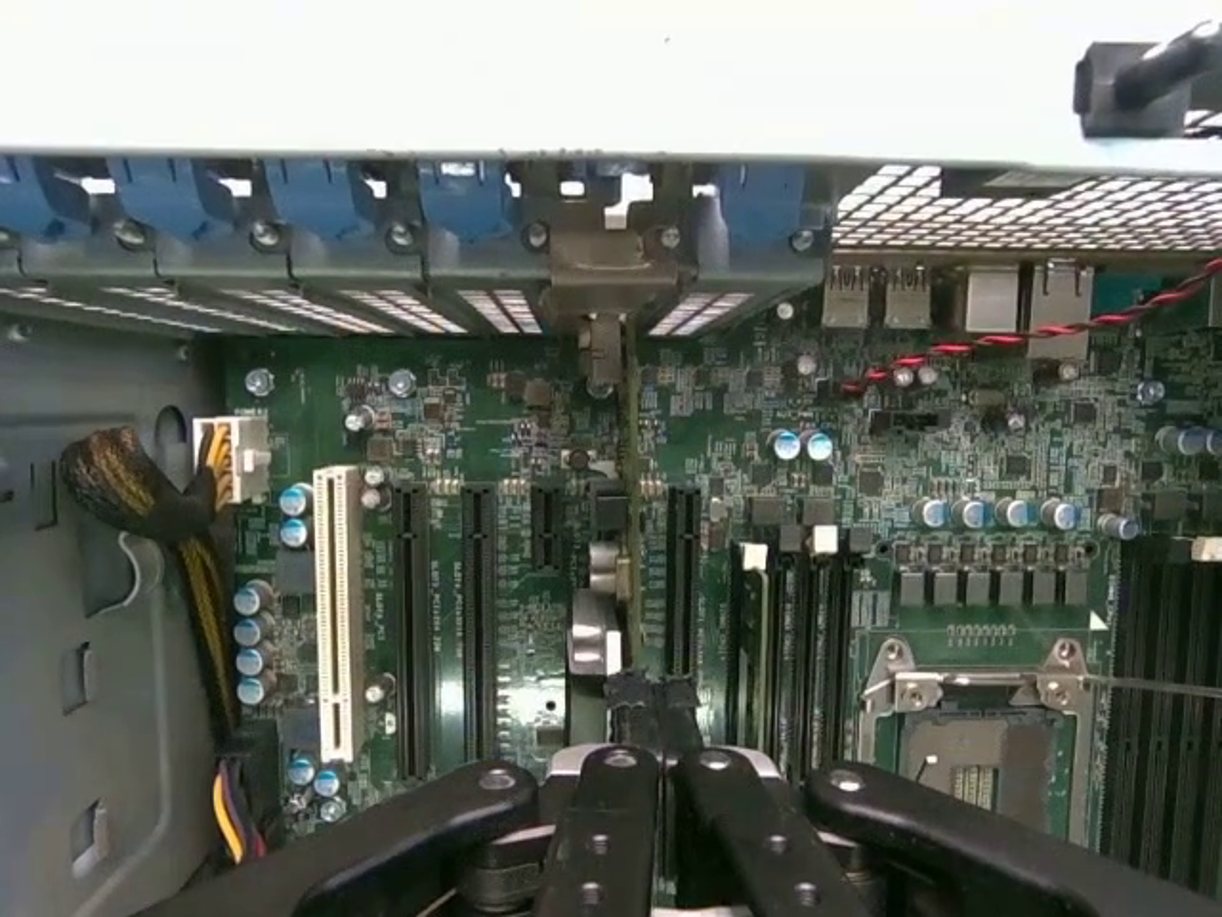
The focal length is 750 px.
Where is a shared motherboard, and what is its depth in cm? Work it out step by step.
Position in the image: (875, 568)
Opposite edges: (237, 556), (1121, 573)
Apparent size = √((1121 - 237)² + (573 - 556)²) = 884 px
Actual size ≈ 27.5 cm
Distance from the camera = focal length × actual size / apparent size = 750 × 27.5 / 884 = 23.3 cm
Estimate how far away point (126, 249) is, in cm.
11.2
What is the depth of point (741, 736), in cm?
23.2
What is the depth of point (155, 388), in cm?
19.7
